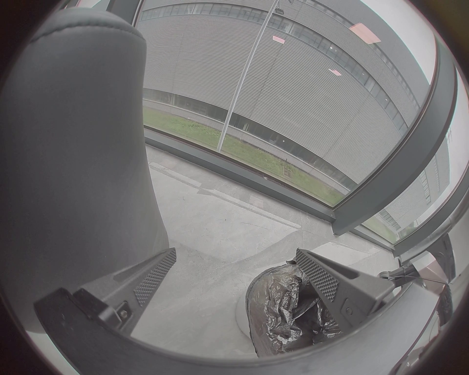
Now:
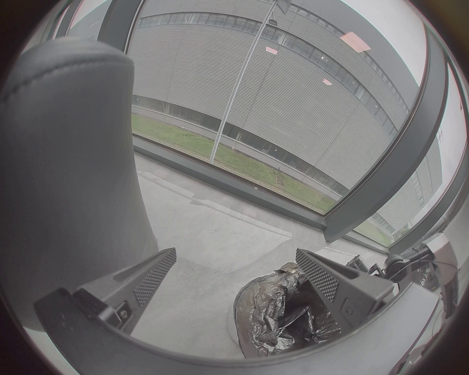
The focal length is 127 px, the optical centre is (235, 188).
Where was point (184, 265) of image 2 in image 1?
[193, 255]
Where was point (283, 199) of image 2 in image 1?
[293, 190]
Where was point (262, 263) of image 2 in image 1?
[272, 254]
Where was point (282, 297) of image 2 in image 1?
[296, 288]
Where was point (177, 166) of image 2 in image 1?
[186, 156]
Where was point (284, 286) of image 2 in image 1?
[299, 277]
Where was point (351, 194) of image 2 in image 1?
[359, 189]
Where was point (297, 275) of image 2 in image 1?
hidden
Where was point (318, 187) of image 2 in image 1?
[328, 179]
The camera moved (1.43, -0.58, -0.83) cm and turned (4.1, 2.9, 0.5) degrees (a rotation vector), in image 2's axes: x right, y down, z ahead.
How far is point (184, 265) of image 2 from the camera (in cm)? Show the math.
Same point in image 1: (193, 255)
Lens distortion: too large to triangulate
Estimated depth: about 33.8 cm
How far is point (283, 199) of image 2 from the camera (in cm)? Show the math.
Same point in image 1: (293, 190)
Lens distortion: small
Without the rotation = (293, 190) rotated by (-4.1, -2.9, -0.5) degrees = (286, 199)
Parallax in x = 286 - 283 = 3 px, too small to triangulate
Estimated depth: about 68.9 cm
